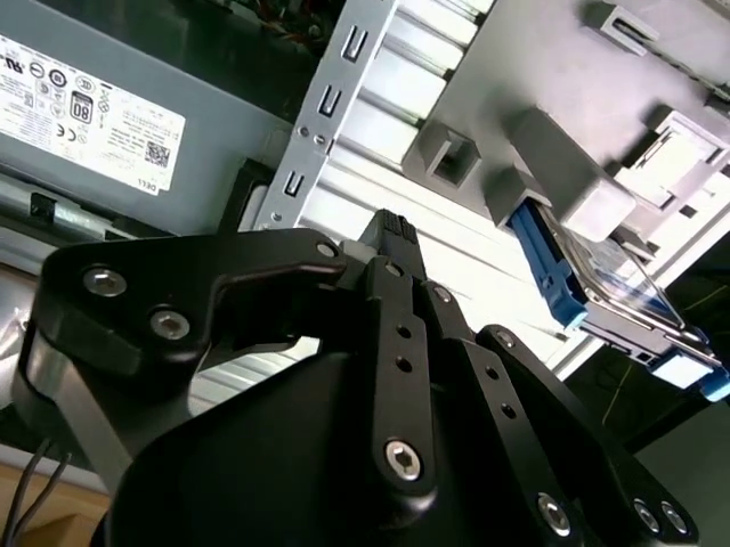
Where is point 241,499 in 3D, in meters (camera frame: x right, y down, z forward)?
(-0.016, 0.029, 0.057)

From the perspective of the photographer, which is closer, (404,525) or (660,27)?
(404,525)

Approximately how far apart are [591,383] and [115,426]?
6.024ft

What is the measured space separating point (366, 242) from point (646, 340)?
18.9 centimetres

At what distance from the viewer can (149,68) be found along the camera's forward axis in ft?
0.59

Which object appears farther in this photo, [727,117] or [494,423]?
[727,117]

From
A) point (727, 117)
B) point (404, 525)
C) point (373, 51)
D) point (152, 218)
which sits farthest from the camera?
point (727, 117)

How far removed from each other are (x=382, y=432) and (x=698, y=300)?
67.52 inches

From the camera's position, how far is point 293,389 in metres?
0.08

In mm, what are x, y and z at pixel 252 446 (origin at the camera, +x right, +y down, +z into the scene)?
(-16, 25, 64)

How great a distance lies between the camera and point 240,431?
0.07m

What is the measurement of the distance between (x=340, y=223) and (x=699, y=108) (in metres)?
0.28

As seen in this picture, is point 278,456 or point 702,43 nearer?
point 278,456

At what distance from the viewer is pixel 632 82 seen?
0.31 metres

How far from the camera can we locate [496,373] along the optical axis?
3.82 inches

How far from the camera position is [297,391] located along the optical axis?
0.08 meters

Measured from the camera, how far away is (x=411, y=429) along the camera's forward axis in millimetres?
70

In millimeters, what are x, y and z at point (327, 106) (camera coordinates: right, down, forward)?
(-13, -63, 171)

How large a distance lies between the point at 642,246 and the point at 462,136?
0.17m

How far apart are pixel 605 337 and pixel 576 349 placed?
0.763 ft

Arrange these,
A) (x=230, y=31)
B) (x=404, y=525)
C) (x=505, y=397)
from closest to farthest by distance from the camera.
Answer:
1. (x=404, y=525)
2. (x=505, y=397)
3. (x=230, y=31)

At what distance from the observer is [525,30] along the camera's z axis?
0.30 meters

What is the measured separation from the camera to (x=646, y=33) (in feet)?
0.91
